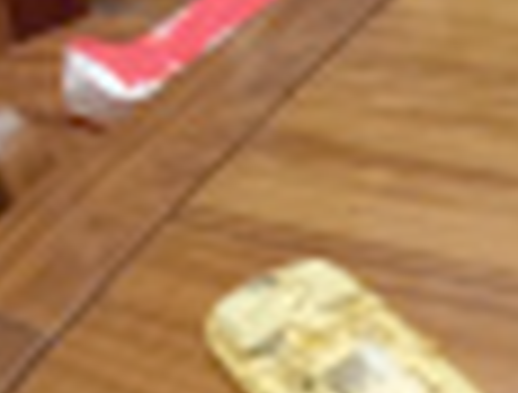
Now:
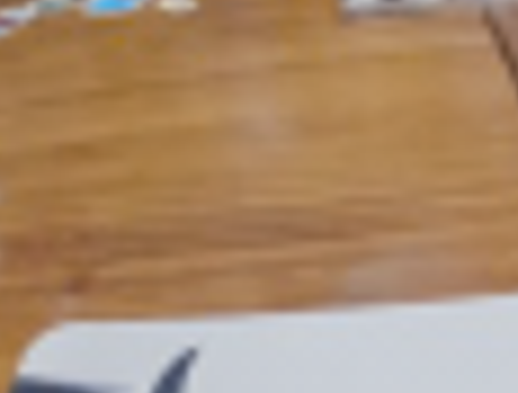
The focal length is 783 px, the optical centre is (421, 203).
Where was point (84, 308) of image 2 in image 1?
out of view
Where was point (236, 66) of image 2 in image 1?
out of view
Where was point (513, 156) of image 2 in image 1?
out of view
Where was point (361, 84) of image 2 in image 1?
out of view
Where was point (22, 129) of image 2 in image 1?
out of view
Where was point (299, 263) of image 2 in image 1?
out of view
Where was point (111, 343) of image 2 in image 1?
out of view
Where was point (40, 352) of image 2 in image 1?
out of view
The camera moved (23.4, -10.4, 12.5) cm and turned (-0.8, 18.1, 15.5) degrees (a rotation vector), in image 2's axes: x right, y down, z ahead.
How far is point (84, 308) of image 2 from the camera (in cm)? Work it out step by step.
Match in image 1: out of view, so can't triangulate
Depth ≈ 28.1 cm
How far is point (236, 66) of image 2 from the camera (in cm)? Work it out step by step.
Match in image 1: out of view, so can't triangulate
Depth ≈ 44.7 cm
